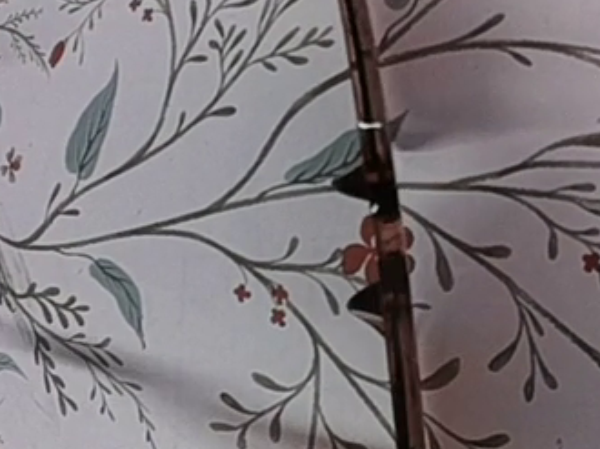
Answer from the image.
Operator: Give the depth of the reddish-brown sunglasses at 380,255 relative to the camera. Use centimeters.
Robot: 12.7 cm
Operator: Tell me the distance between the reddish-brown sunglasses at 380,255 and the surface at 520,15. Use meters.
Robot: 0.057 m
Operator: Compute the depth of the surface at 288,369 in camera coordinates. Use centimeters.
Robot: 13.7 cm
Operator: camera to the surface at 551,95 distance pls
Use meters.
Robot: 0.111 m
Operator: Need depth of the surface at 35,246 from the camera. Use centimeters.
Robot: 17.8 cm
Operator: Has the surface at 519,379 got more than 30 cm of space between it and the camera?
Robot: no
